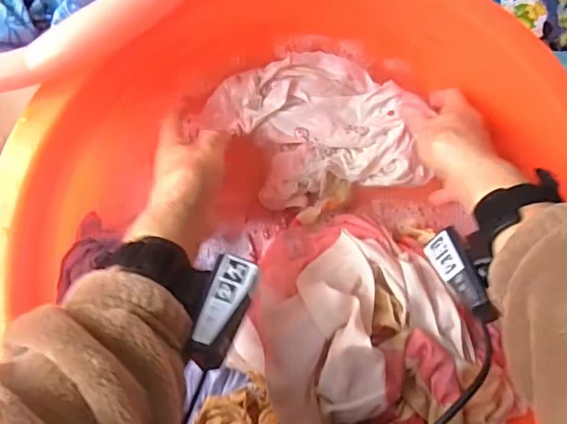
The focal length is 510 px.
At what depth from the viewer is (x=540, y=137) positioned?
1.513ft

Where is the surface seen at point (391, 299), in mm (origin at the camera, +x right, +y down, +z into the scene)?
(89, 69, 425)

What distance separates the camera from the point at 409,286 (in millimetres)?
428

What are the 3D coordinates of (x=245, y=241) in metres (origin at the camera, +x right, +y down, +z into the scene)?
(-0.037, 0.028, 0.526)

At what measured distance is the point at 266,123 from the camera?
0.522 metres

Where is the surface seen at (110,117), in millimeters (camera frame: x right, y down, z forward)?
(-155, -87, 465)

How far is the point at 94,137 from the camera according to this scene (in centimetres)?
46.6

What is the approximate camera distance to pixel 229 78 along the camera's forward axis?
0.519 metres

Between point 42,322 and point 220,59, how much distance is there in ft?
1.026

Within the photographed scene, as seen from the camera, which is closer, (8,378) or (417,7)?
(8,378)

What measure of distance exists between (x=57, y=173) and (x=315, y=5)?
0.271 metres

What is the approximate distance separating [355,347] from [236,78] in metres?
0.293

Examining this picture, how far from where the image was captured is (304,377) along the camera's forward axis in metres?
0.393

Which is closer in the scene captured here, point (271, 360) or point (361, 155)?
point (271, 360)

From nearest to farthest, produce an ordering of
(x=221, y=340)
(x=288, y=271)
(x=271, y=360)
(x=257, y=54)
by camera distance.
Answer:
(x=221, y=340) < (x=271, y=360) < (x=288, y=271) < (x=257, y=54)

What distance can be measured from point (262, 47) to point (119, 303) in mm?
305

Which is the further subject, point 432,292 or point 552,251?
point 432,292

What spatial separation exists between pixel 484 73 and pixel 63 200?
1.322 ft

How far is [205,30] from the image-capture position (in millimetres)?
451

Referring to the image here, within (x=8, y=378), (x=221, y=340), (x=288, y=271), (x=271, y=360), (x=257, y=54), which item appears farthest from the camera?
(x=257, y=54)

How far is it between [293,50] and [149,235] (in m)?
0.259

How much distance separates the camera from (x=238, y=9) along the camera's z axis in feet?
1.448

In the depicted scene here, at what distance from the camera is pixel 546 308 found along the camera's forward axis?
0.891ft
